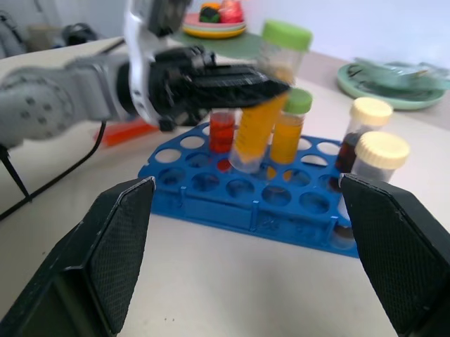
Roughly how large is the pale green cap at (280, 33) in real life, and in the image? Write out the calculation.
Real span ≈ 3.4 cm
Edges: (263, 29), (311, 41)
Span in the image = sqrt((311 - 263)^2 + (41 - 29)^2) = 49 px
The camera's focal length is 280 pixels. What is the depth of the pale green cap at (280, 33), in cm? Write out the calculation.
Depth = focal length * real span / span in the image = 280 * 3.4 / 49 = 19.4 cm
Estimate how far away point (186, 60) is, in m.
0.22
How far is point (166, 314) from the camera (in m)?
0.21
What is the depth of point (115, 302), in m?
0.07
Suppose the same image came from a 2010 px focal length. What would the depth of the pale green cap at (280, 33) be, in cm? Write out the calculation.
Depth = focal length * real span / span in the image = 2010 * 3.4 / 49 = 139.5 cm
